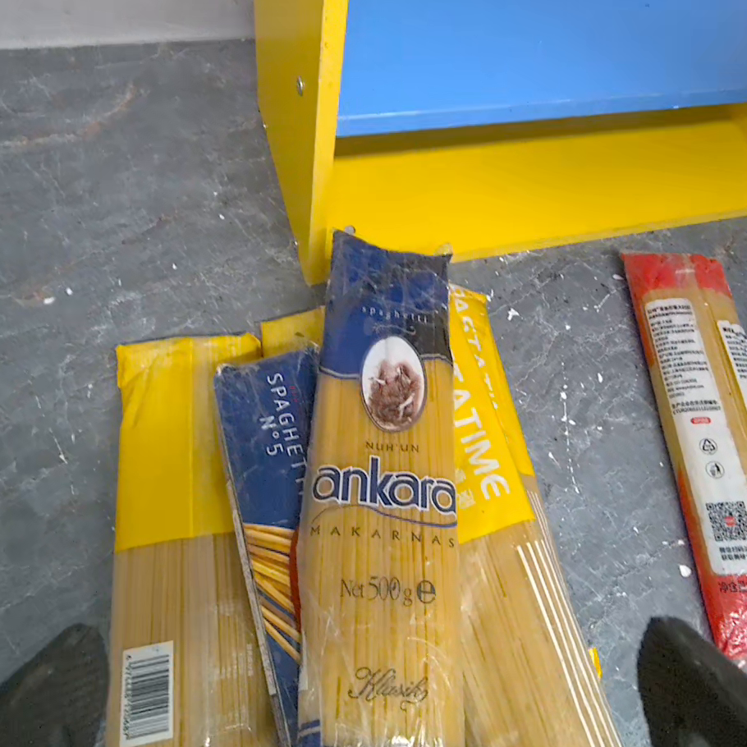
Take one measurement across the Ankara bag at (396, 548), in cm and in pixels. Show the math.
Actual size ≈ 7.7 cm
Edge pixels: (298, 554), (458, 545)
Size in pixels = √((458 - 298)² + (554 - 545)²) = 160 px
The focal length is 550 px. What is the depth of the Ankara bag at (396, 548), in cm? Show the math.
Distance from the camera = focal length · actual size / size in pixels = 550 · 7.7 / 160 = 26.5 cm
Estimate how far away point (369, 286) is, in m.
0.335
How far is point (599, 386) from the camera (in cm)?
42.2
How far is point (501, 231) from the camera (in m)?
0.470
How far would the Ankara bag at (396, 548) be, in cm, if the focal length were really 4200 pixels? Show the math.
Distance from the camera = focal length · actual size / size in pixels = 4200 · 7.7 / 160 = 202.1 cm
